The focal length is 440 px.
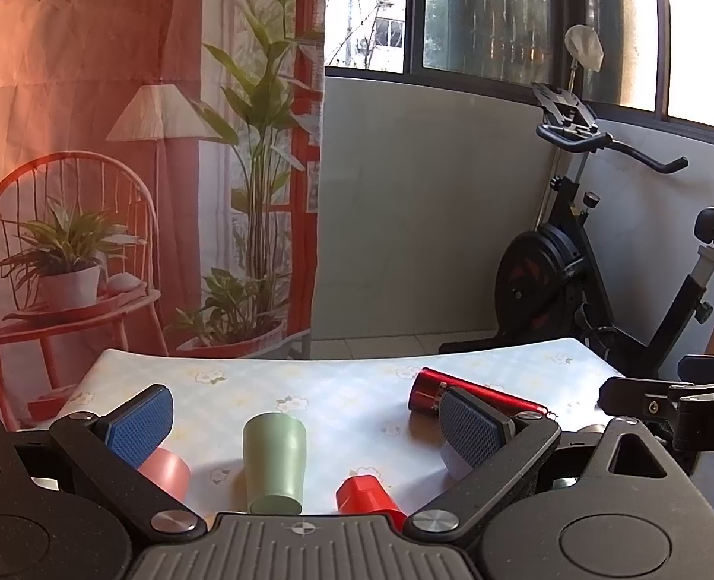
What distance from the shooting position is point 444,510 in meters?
0.065

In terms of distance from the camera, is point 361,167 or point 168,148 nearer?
point 168,148

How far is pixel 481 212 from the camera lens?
1.636m

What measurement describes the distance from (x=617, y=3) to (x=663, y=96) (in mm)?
456

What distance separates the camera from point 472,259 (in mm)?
1702

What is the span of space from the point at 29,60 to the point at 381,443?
84.7cm

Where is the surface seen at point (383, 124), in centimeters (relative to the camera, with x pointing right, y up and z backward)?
(9.8, 55.3, -142.1)

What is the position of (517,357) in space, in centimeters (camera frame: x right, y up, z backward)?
(28.3, -11.7, -73.7)

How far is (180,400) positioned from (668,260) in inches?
53.50

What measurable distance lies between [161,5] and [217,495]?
2.870ft

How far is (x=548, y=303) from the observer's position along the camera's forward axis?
4.458ft

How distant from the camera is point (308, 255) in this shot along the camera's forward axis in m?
1.247

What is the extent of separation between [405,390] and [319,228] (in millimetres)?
976

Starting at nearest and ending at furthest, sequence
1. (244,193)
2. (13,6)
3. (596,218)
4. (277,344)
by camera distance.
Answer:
(13,6) → (244,193) → (277,344) → (596,218)

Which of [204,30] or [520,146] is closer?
[204,30]

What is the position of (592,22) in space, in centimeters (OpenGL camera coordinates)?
(103.2, 110.6, -142.2)

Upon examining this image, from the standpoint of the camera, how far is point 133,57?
700 millimetres

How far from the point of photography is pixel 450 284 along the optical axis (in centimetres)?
172.6

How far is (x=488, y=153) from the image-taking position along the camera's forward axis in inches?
61.02

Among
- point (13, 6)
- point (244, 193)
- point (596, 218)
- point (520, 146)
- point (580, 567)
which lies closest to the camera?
point (580, 567)

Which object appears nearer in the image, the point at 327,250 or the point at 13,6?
the point at 13,6

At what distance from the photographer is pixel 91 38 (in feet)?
2.026

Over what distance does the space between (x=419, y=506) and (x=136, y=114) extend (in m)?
0.833
